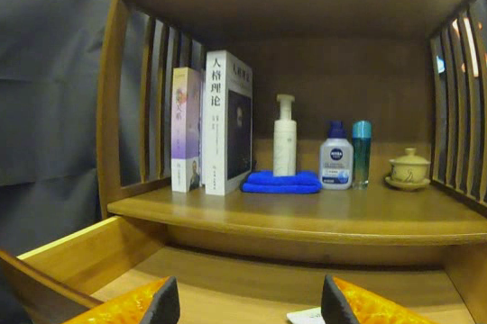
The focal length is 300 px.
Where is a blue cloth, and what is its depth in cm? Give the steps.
Location: (301, 184)
Opposite edges: (245, 181), (318, 181)
Size in pixels = 318 - 245 = 73 px
True size: about 12.5 cm
Depth = focal length * true size / size in pixels = 300 * 12.5 / 73 = 51.4 cm
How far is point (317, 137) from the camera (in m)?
0.640
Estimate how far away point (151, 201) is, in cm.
42.4
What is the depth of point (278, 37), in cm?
61.9
